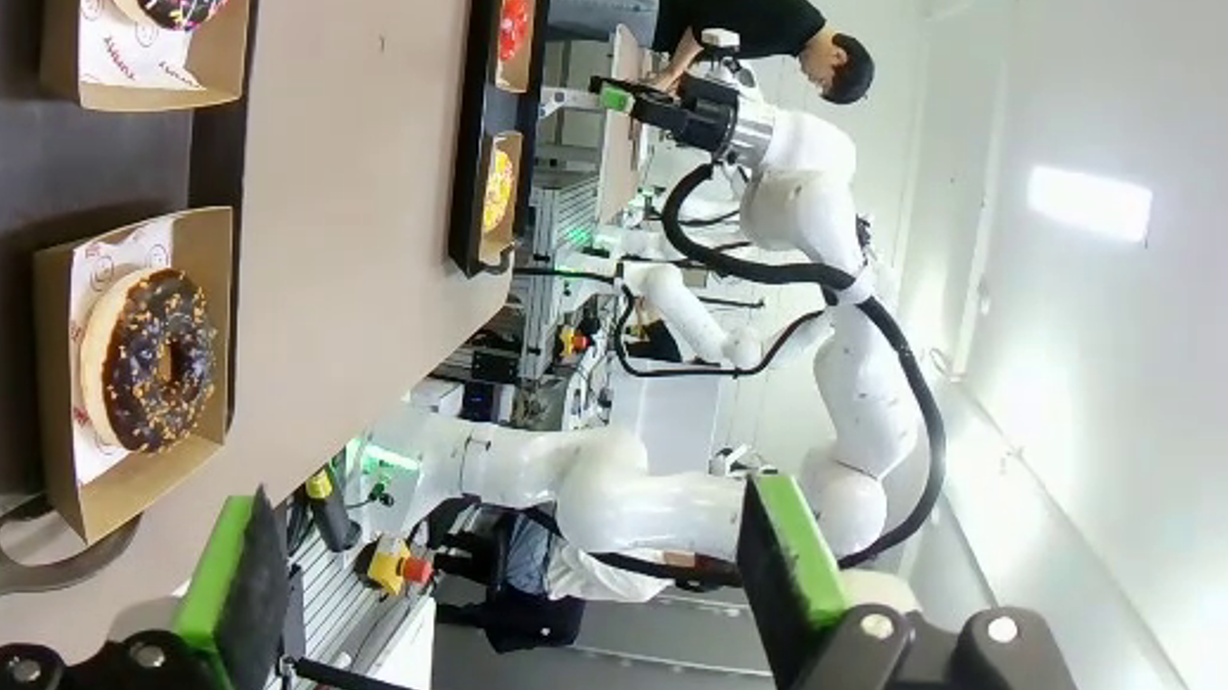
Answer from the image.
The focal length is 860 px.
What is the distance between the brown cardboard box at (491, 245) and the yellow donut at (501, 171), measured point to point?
9.0 centimetres.
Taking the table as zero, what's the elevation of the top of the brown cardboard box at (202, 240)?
3.5 centimetres.
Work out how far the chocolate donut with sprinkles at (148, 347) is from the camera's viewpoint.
38.2 centimetres.
